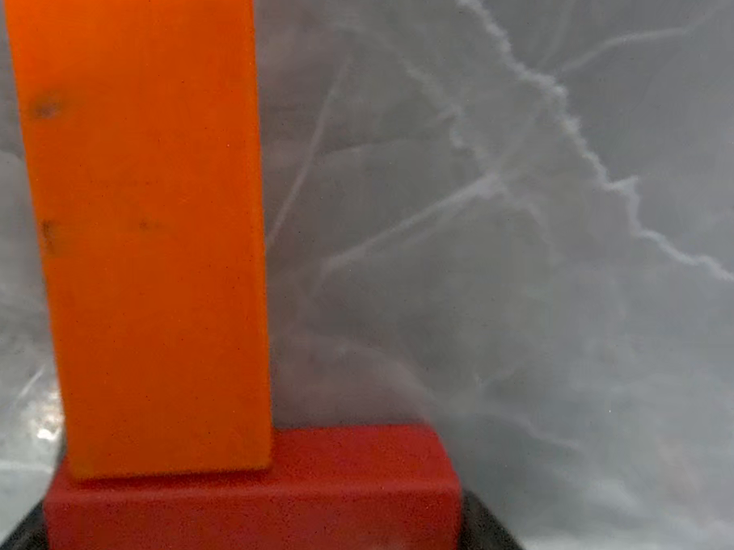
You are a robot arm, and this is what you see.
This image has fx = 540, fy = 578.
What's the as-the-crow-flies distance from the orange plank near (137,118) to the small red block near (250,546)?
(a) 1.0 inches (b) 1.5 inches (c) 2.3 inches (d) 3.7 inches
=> c
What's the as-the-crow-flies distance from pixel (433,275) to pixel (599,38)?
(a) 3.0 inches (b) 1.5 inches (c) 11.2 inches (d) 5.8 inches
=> b
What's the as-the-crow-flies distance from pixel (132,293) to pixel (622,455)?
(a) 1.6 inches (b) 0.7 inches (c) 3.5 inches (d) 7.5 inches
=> c
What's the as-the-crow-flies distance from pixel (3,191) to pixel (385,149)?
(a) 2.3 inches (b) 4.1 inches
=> a
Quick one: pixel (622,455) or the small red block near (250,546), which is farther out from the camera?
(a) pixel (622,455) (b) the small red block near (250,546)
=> a
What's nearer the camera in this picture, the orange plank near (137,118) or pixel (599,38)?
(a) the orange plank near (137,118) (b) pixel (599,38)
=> a
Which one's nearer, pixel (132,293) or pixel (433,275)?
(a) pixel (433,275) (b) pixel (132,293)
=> b
